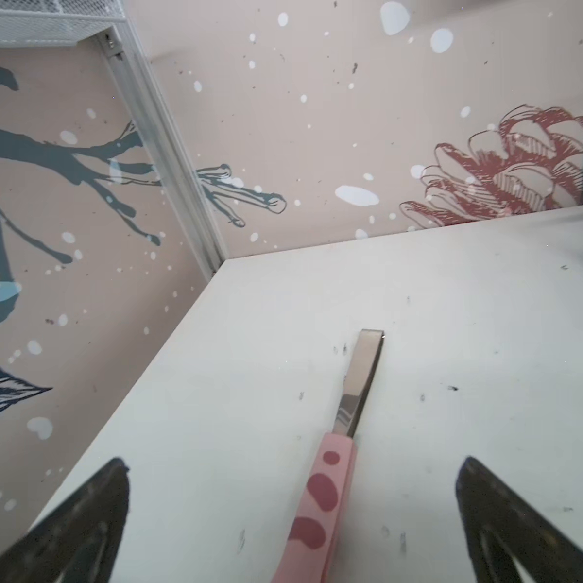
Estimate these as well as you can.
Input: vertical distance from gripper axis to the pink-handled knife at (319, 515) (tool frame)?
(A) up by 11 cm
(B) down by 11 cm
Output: (B) down by 11 cm
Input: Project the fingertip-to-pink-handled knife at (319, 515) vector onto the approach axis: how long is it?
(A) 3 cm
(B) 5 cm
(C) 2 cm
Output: (B) 5 cm
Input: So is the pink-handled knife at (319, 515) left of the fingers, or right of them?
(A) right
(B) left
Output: (A) right
